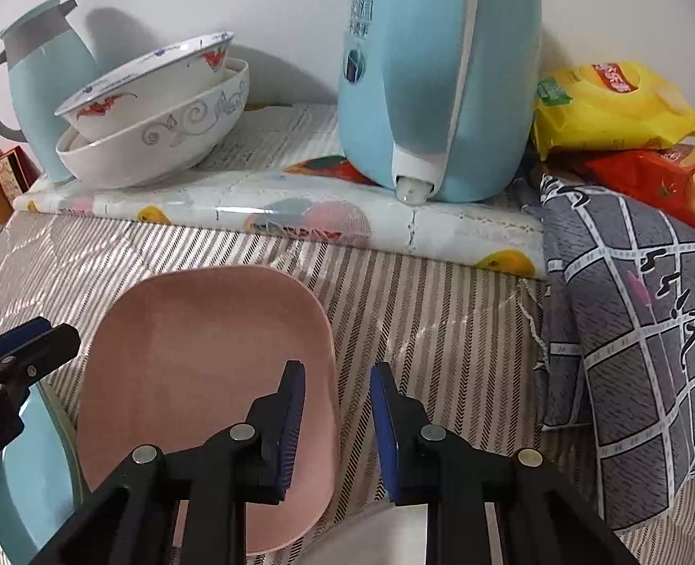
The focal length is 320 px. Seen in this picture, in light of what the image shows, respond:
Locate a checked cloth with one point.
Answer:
[646,341]

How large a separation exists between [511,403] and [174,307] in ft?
0.65

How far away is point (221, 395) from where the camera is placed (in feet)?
0.50

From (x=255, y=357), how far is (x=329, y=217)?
0.290ft

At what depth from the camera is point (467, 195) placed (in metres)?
0.20

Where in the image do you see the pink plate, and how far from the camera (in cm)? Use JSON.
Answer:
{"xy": [206, 341], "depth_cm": 16.6}

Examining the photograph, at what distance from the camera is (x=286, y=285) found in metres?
0.15

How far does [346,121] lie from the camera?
207 mm

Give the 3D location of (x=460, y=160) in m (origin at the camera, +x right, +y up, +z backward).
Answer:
(0.068, 0.073, -0.175)

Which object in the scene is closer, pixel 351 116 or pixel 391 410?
pixel 391 410

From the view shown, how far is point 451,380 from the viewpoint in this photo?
6.21 inches

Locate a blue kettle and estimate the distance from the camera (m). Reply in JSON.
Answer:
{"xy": [436, 63], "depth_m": 0.091}

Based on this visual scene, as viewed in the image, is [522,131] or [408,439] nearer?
[408,439]

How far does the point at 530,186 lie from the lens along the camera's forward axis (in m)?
0.22

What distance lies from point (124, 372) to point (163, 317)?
4.2 centimetres

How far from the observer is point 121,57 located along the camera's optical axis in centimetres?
26.2

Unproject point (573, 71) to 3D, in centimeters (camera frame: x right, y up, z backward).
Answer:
(20.1, 18.8, -18.6)

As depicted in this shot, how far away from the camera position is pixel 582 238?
0.13 metres

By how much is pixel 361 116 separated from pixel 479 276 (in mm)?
125

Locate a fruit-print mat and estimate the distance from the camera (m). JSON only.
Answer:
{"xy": [279, 215], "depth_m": 0.189}
